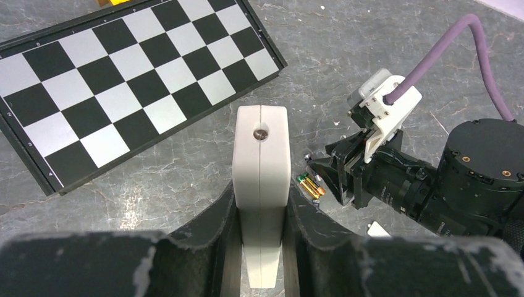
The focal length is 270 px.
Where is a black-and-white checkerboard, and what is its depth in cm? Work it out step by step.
Pixel: (108, 83)
Endpoints: (102, 18), (166, 133)
Apparent span = √((166 − 102)² + (133 − 18)²) = 132 px
True span ≈ 15.1 cm
Distance = focal length × true span / apparent span = 270 × 15.1 / 132 = 30.9 cm
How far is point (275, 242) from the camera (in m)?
0.128
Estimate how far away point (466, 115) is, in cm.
52.6
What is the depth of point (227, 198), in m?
0.108
